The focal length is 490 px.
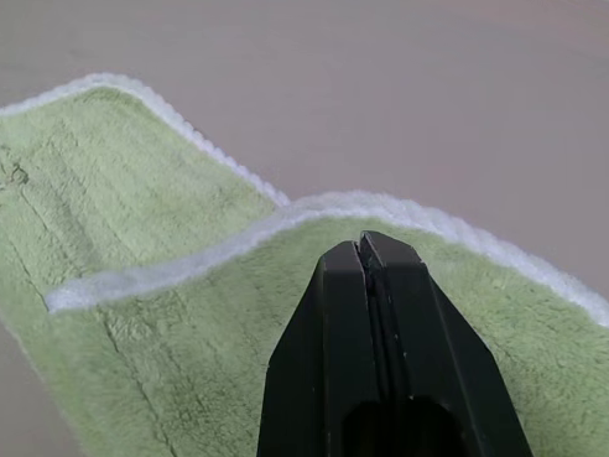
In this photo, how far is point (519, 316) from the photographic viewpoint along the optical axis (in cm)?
11.0

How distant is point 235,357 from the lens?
110 millimetres

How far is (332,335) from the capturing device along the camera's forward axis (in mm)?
65

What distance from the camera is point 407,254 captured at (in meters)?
0.081

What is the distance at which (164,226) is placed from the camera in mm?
186

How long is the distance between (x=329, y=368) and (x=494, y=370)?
0.021 metres

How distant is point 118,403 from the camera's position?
0.103 m

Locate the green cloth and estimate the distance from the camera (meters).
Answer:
(161, 338), 0.116 meters

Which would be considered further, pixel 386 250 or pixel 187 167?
pixel 187 167

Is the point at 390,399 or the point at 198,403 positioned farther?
the point at 198,403

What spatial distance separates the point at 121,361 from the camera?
0.114m

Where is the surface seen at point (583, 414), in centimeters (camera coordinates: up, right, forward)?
(-3.6, 5.4, 9.3)

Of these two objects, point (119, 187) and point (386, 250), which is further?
point (119, 187)

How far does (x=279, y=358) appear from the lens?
0.065 meters

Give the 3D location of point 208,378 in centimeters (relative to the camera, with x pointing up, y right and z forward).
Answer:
(-3.2, -2.0, 10.5)

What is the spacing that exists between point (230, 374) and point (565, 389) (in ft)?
0.225

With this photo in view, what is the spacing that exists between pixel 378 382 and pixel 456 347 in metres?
0.012
